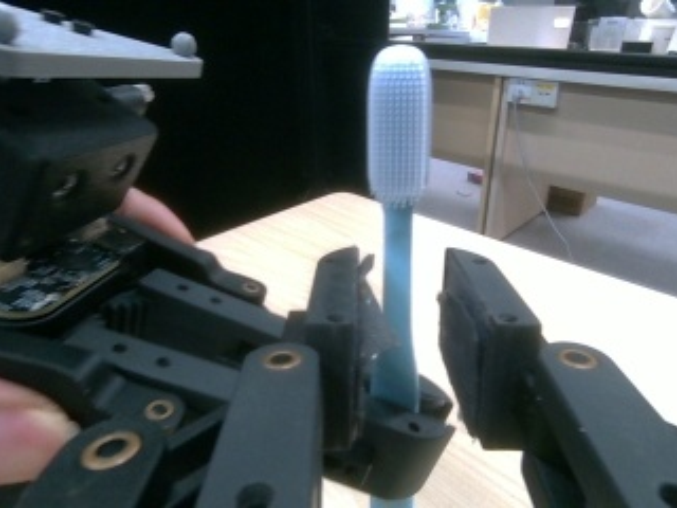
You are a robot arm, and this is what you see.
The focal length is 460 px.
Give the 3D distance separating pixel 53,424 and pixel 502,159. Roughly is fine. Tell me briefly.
I'd say 179cm.
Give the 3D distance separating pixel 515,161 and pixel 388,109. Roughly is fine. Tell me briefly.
I'd say 176cm.
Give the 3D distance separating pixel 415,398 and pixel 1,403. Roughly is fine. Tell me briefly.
I'd say 9cm.
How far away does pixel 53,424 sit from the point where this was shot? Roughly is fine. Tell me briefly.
I'd estimate 9cm.
